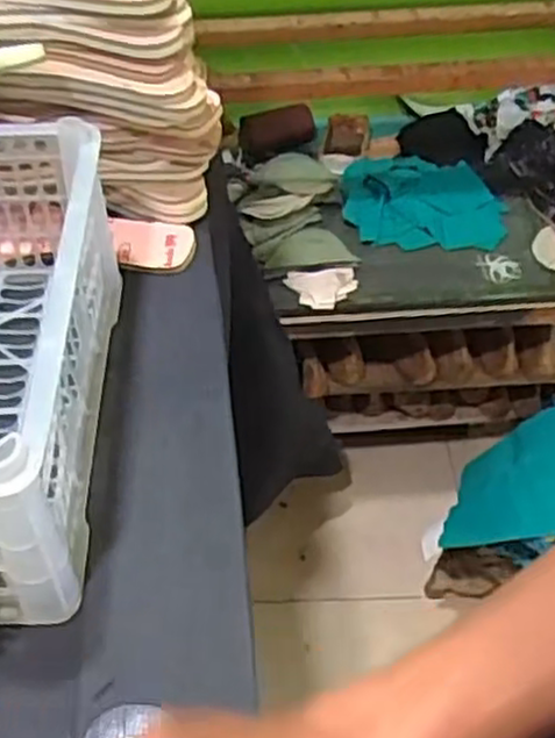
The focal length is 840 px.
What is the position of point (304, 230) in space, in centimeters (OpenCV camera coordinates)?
(3.5, -18.6, 112.7)

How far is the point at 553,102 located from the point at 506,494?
56.3cm

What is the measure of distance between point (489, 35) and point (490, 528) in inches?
25.56

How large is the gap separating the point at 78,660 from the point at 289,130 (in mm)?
973

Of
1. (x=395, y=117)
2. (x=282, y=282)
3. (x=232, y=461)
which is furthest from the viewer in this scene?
(x=395, y=117)

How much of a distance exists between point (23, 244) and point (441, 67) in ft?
1.744

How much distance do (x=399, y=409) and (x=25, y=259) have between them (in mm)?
845

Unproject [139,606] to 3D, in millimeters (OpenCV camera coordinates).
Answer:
(-83, 141, 504)

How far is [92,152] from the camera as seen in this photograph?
0.573m

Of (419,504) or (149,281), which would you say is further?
(419,504)

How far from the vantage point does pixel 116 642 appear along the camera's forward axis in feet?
1.608

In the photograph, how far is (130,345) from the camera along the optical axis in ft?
2.164

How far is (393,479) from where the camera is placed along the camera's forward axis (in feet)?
5.209

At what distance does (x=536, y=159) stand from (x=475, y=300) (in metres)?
0.276

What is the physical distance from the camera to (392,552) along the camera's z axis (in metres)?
1.512

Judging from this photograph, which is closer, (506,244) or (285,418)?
(506,244)

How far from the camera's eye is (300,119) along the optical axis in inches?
49.93

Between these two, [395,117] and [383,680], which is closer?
[383,680]

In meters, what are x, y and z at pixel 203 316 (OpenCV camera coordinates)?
(-0.060, -0.043, 0.682)

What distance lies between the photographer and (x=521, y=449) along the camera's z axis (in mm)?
1246

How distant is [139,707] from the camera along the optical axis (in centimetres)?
46.4

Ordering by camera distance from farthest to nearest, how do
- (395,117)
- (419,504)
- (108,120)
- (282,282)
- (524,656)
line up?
1. (419,504)
2. (395,117)
3. (282,282)
4. (108,120)
5. (524,656)

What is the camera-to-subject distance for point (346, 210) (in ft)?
3.773
